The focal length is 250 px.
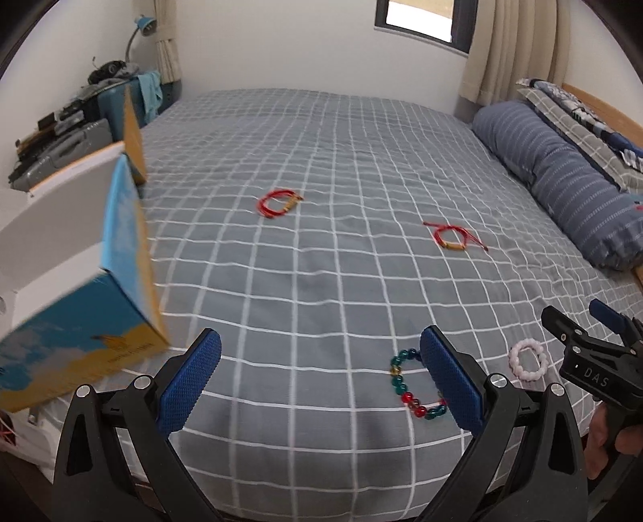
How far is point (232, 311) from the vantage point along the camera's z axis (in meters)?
0.23

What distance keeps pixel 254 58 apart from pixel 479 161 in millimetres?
1078

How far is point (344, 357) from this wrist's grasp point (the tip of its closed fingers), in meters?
0.10

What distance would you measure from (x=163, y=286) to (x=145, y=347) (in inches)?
3.45

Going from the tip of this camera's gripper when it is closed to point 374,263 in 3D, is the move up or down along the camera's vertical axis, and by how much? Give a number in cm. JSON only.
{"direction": "up", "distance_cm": 3.5}

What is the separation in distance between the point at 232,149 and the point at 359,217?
40.4 centimetres

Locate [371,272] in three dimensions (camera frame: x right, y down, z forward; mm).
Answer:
(58, 10, 279)

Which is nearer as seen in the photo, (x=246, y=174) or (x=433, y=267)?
(x=433, y=267)

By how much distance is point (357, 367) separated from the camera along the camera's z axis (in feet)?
0.67

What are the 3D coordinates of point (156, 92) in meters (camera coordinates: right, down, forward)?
(-0.748, -0.786, 0.735)

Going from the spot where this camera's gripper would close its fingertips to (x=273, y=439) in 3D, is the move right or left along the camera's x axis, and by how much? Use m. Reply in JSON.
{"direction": "left", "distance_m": 0.036}

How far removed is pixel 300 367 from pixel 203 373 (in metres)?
0.12

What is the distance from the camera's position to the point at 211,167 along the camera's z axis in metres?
0.46

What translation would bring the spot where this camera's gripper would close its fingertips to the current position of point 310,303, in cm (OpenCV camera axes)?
(-0.9, 0.5, 11.9)

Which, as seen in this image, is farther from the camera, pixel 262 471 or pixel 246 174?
pixel 246 174

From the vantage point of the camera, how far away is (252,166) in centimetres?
46.7

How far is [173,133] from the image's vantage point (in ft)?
2.17

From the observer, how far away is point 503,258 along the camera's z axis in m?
0.32

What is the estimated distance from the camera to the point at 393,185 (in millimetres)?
458

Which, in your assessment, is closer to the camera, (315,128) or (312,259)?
(312,259)

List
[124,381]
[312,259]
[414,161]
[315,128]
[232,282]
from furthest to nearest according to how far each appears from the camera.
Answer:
[315,128] > [414,161] > [312,259] > [232,282] > [124,381]

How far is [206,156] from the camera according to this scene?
1.671 feet

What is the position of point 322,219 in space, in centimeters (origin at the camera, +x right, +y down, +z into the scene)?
(0.3, -6.2, 34.4)

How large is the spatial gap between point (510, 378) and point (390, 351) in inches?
5.92

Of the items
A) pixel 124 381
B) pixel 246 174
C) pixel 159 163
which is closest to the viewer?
pixel 124 381

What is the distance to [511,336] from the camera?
0.745 feet

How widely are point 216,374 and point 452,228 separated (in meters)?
0.38
